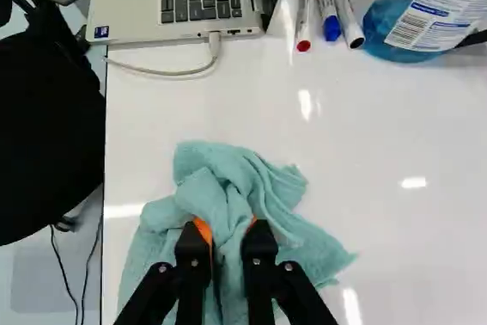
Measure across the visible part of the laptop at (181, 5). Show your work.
Actual size: about 23.4 cm
Edge pixels: (90, 5), (274, 5)
Size in pixels = 274 - 90 = 184 px
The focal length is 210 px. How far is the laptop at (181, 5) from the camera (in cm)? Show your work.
Distance = focal length * actual size / size in pixels = 210 * 23.4 / 184 = 26.7 cm
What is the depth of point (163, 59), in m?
0.251
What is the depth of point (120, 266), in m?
0.190
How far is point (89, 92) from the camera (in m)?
0.483
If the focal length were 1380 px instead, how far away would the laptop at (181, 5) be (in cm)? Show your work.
Distance = focal length * actual size / size in pixels = 1380 * 23.4 / 184 = 175.5 cm
